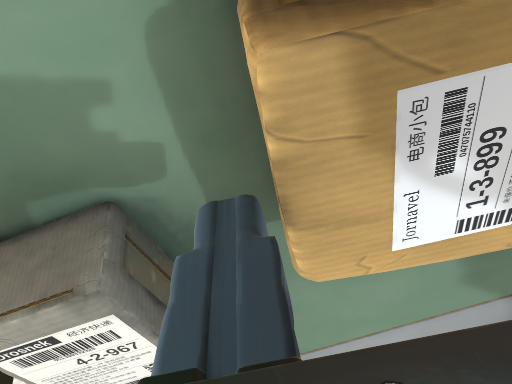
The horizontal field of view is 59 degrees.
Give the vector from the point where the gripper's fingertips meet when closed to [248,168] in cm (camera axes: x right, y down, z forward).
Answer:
(0.4, -2.1, 5.1)

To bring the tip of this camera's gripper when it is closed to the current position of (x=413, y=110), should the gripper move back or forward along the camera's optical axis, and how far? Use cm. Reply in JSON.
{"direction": "back", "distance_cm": 2.6}

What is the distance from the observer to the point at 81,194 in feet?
0.662

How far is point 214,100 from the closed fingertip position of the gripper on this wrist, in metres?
0.052

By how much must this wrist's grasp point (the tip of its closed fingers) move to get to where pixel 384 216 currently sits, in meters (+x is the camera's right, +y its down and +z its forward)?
(0.053, -0.002, 0.008)

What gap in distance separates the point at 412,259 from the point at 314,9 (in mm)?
110

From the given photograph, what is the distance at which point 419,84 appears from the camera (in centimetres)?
12.0

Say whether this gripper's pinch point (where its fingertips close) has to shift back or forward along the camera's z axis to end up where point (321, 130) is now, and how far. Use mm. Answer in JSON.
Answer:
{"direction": "back", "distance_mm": 25}

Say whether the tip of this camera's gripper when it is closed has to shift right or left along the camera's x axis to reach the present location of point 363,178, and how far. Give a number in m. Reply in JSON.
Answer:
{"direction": "right", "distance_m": 0.042}

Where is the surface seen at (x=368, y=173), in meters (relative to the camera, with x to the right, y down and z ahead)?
(0.035, -0.006, 0.143)

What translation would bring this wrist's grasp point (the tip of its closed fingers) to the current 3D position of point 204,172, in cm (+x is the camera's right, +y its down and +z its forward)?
(-1.5, -1.9, 5.0)

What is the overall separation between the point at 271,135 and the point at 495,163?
0.076m

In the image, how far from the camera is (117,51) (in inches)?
6.13

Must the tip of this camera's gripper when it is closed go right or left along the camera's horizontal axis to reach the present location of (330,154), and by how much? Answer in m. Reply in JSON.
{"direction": "right", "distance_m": 0.029}

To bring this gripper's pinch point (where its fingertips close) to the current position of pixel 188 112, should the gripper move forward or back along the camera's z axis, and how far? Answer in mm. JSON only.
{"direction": "forward", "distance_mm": 25}

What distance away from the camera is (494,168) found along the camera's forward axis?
14.8 cm

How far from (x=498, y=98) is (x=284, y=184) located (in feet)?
0.214

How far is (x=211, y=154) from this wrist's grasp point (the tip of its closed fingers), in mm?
52

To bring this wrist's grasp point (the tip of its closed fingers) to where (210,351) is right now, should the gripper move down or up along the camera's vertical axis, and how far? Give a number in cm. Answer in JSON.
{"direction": "down", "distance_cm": 2.0}

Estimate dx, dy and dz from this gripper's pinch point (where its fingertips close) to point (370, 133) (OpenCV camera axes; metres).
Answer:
(0.040, -0.027, -0.021)
